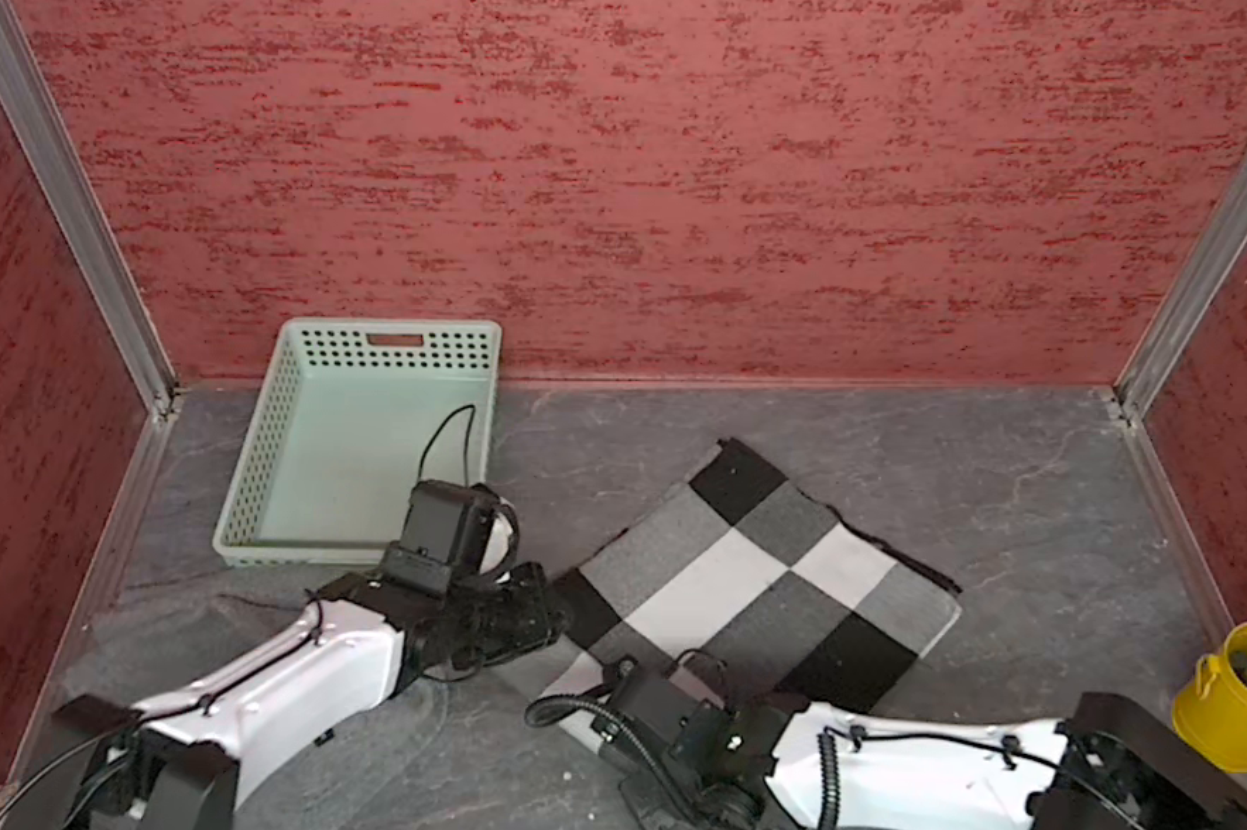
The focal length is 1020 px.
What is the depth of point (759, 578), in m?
1.05
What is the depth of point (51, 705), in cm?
102.2
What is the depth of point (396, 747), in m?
0.92
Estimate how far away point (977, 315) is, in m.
1.18
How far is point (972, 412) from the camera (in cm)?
122.8
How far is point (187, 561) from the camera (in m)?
1.07
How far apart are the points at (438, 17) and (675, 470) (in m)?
0.52
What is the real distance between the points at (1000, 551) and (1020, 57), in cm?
48.9
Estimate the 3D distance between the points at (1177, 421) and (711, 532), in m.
0.59
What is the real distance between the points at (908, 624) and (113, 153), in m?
0.93
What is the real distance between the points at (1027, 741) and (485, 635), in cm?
40.6
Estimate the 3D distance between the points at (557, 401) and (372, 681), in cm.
64.7
